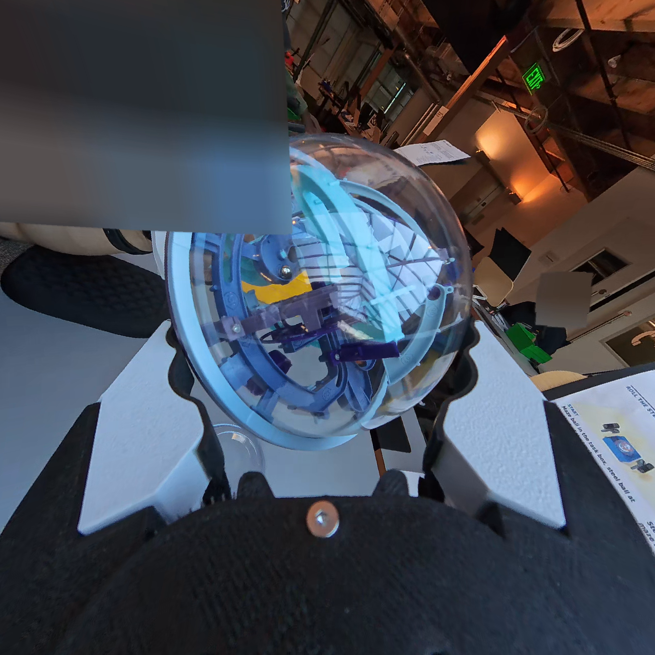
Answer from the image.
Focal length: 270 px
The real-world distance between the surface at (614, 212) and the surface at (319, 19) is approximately 5.809 m.
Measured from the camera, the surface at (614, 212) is 3.894 m away.
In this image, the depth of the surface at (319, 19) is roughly 4.913 m.
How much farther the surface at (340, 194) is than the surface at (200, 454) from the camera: 0.043 m.
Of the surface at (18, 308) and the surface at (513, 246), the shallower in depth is the surface at (18, 308).
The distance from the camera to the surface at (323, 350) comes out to 0.111 m.
